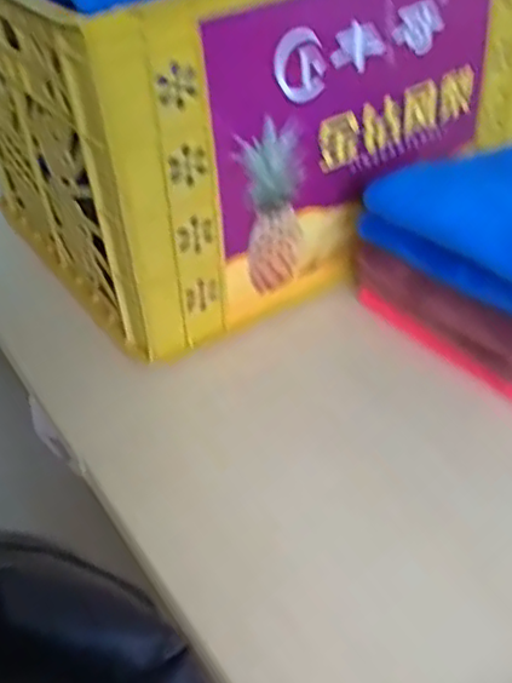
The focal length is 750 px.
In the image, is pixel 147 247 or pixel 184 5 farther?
pixel 147 247

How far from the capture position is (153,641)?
148 millimetres

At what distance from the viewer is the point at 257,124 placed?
0.560 m

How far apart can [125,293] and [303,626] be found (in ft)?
0.935

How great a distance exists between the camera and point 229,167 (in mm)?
565

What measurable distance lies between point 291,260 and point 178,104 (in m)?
0.192

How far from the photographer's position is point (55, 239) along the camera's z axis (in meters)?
0.737

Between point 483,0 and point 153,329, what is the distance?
404 millimetres

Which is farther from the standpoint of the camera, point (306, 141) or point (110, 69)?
point (306, 141)

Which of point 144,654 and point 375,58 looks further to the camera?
point 375,58

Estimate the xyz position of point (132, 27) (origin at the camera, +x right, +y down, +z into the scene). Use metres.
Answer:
(-0.076, -0.193, 0.455)

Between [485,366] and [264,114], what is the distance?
250 mm

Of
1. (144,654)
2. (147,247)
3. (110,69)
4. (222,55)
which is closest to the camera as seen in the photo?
(144,654)

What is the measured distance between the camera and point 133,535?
1.792 feet

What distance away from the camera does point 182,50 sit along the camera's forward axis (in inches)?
19.30

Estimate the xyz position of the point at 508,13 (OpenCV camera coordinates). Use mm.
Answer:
(228, -295, 668)

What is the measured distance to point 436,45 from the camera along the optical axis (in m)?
0.632

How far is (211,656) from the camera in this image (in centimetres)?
51.8

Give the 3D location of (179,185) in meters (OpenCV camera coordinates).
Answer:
(-0.056, -0.115, 0.551)

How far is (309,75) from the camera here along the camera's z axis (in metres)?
0.567

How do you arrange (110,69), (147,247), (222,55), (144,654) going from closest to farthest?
(144,654)
(110,69)
(222,55)
(147,247)

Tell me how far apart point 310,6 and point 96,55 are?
18.0cm

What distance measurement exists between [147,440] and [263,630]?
16.2 cm
